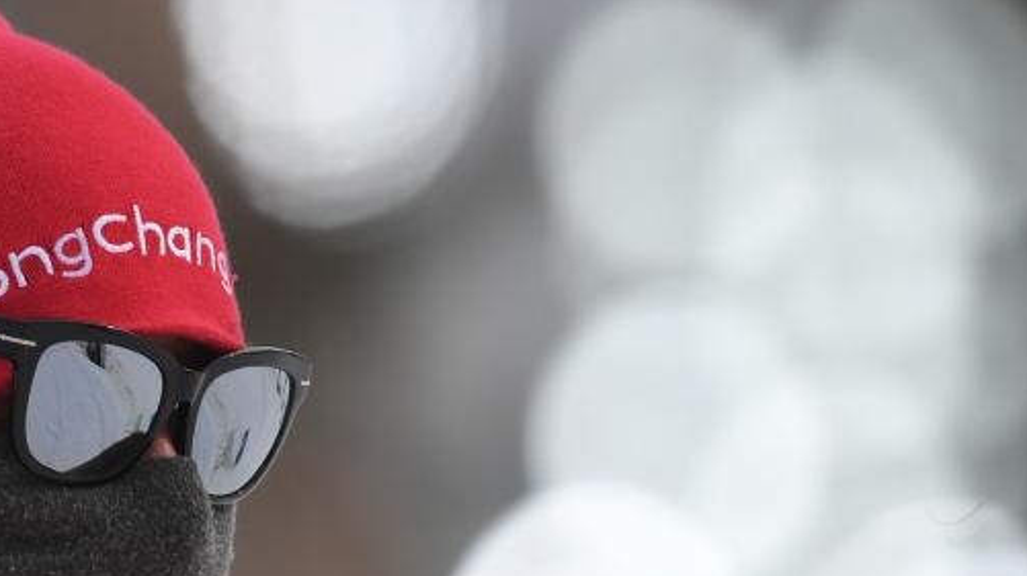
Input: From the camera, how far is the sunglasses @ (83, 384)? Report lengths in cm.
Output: approx. 93.7 cm
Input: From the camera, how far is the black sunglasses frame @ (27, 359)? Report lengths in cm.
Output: approx. 92.8 cm
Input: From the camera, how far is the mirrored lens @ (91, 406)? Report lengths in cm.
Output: approx. 93.8 cm
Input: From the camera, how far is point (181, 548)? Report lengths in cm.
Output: approx. 95.2 cm
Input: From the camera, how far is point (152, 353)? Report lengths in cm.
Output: approx. 94.7 cm
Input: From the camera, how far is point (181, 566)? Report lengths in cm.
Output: approx. 95.3 cm
